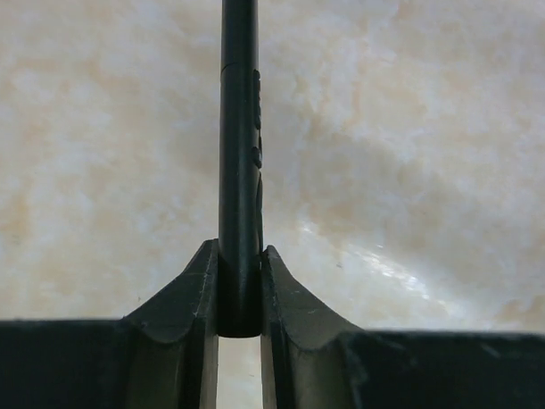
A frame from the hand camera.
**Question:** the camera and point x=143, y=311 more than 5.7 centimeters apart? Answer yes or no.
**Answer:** yes

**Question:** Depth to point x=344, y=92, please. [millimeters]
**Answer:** That's 386 millimeters.

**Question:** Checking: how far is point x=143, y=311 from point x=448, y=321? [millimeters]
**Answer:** Best guess: 319 millimeters.

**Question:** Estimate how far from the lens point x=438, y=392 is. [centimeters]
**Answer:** Estimated at 3.3 centimeters.

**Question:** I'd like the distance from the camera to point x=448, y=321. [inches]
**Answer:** Around 13.4 inches.

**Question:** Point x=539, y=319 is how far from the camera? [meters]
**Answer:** Around 0.348 meters.

